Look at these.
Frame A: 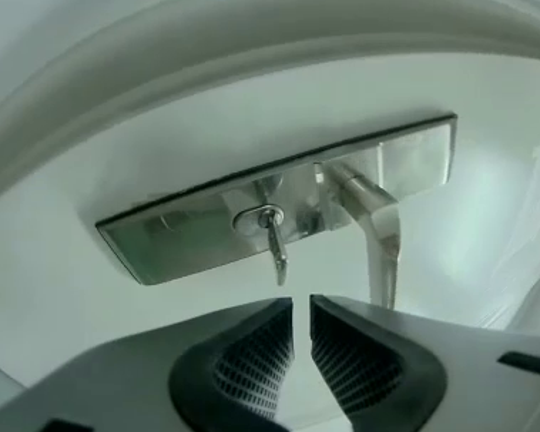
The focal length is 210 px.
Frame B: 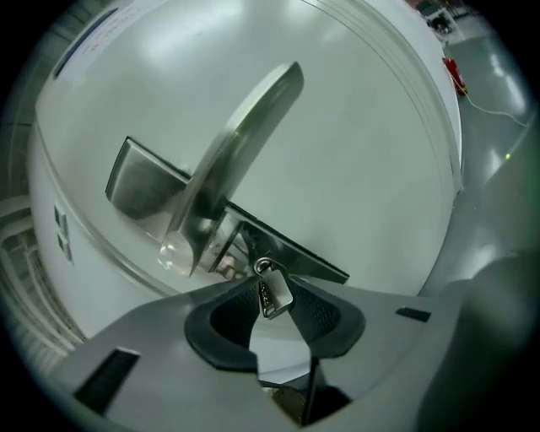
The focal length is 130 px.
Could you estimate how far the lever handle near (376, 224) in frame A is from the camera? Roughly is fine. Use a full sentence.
The camera's distance to the lever handle near (376, 224) in frame A comes out to 12 cm.

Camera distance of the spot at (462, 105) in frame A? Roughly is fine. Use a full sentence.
Measured from the camera, the spot at (462, 105) in frame A is 15 cm away.

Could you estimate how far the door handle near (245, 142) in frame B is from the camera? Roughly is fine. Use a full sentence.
The door handle near (245, 142) in frame B sits 5 cm from the camera.

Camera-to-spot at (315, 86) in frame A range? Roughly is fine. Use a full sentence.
The spot at (315, 86) in frame A appears at a camera distance of 13 cm.

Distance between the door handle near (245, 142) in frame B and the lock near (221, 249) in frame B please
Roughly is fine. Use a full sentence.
Between the door handle near (245, 142) in frame B and the lock near (221, 249) in frame B, the distance is 9 cm.

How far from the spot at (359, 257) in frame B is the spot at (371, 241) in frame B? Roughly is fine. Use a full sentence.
The direct distance between the spot at (371, 241) in frame B and the spot at (359, 257) in frame B works out to 3 cm.

